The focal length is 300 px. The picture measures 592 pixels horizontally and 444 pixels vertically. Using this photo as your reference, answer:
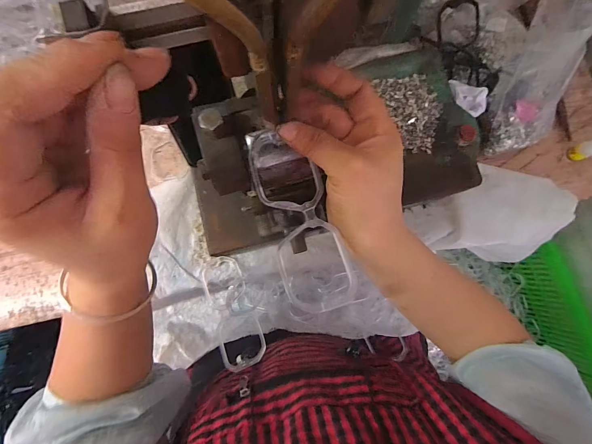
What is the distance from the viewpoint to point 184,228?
0.449 metres

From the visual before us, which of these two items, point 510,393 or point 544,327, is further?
point 544,327

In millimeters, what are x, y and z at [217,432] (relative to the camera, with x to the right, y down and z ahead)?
(-67, 181, 261)

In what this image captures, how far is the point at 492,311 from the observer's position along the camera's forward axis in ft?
0.996

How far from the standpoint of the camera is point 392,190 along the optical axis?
0.222 meters

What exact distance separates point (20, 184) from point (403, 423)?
0.296 m

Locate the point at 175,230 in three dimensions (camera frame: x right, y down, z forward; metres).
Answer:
(-0.177, 0.013, 0.446)

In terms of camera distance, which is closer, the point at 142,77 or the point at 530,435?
the point at 142,77

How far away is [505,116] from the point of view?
48.5 centimetres

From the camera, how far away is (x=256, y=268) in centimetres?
44.6

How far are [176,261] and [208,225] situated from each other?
81 millimetres

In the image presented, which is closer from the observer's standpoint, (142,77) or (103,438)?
(142,77)

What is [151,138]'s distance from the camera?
0.481 m

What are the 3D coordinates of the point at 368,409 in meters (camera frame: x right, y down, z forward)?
(0.062, 0.160, 0.261)

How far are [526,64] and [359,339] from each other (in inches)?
19.63

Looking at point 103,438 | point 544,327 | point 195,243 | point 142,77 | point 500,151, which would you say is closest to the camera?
point 142,77

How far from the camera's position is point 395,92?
0.418 metres

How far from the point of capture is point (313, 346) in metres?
0.378

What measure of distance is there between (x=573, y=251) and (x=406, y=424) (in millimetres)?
1603

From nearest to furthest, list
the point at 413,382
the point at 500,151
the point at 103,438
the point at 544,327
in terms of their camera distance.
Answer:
the point at 103,438, the point at 413,382, the point at 500,151, the point at 544,327

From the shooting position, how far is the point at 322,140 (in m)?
0.217

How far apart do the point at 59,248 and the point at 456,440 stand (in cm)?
29.4

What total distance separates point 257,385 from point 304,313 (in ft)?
0.710
